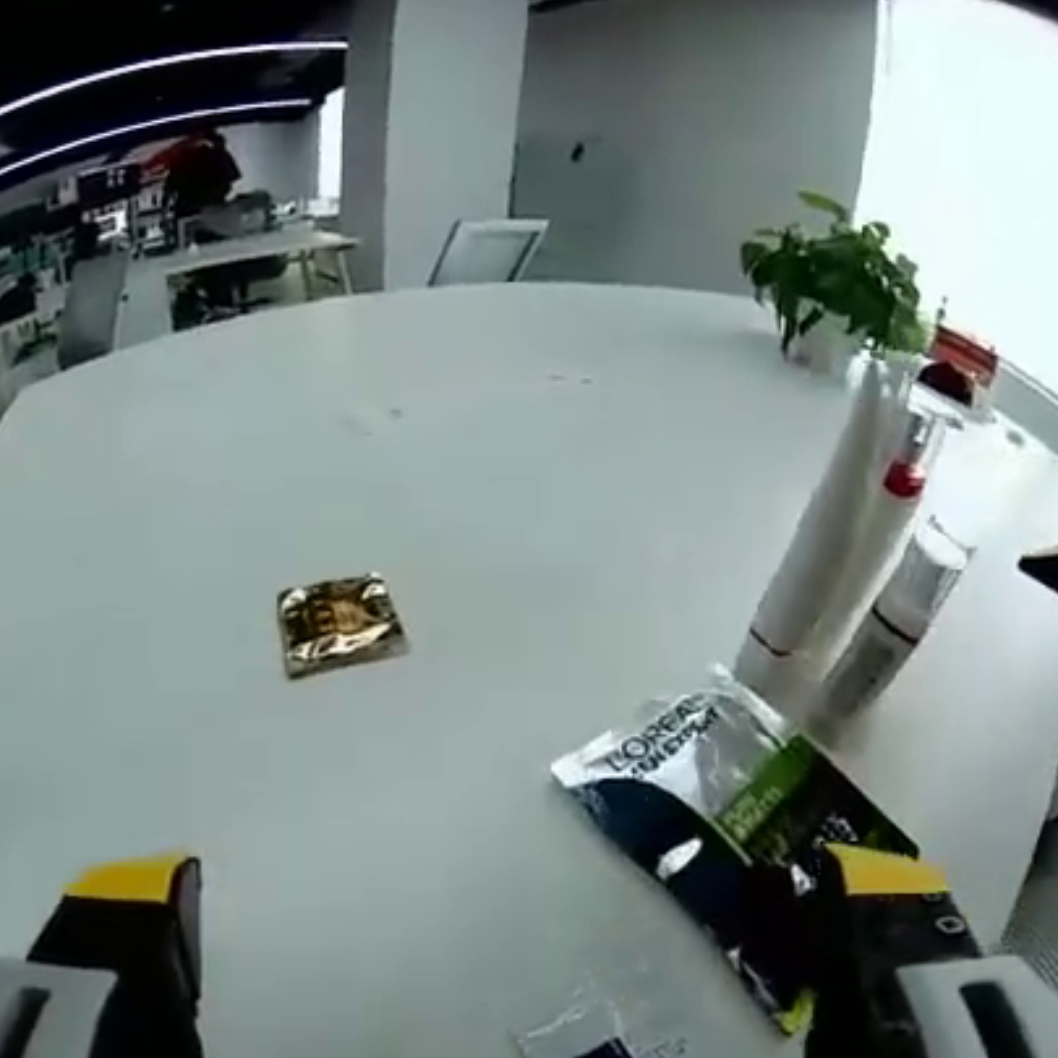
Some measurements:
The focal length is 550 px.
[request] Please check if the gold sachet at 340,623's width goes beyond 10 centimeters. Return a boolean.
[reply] false
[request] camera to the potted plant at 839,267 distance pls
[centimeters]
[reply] 67.3 centimeters
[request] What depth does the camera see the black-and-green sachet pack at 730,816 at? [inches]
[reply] 8.6 inches
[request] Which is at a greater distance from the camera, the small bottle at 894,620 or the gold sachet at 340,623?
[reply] the gold sachet
